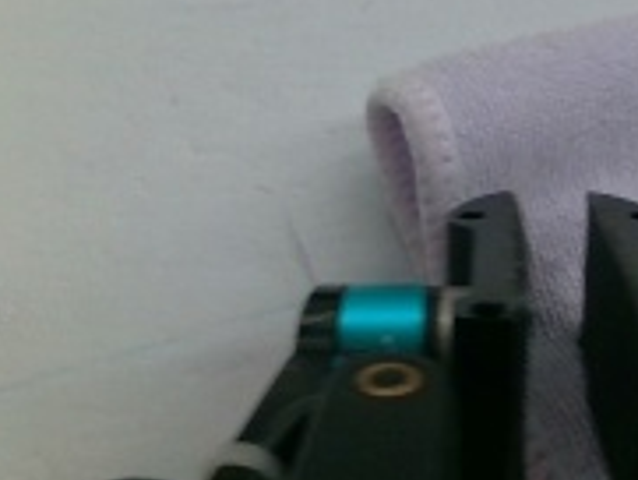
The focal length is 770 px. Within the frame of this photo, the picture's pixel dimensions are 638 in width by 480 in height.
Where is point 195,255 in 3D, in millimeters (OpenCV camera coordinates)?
(-18, 2, 121)

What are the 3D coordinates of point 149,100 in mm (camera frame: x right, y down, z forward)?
(-27, -23, 136)

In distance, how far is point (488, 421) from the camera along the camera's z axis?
0.075 metres

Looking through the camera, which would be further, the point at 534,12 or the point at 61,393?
the point at 534,12

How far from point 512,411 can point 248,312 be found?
5.1 centimetres

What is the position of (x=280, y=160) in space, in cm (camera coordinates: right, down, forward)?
(-0.6, -1.3, 13.0)

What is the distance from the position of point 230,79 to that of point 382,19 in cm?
3.1

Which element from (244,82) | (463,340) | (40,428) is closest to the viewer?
(463,340)

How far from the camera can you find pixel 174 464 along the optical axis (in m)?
0.105

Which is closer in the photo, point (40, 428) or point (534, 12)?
point (40, 428)

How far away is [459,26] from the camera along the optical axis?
145mm

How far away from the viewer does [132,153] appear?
131 mm

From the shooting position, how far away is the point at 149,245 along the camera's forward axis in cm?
12.2

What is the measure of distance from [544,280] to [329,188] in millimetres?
39

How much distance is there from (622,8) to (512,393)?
0.104m

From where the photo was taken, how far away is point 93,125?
5.28 inches

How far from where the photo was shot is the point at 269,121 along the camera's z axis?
134mm

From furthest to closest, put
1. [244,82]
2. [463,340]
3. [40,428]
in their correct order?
[244,82]
[40,428]
[463,340]

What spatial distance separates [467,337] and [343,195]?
52mm

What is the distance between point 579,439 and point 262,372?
4.5 cm

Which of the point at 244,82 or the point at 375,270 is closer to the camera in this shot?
the point at 375,270

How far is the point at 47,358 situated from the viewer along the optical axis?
0.114 meters

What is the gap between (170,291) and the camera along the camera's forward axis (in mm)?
118
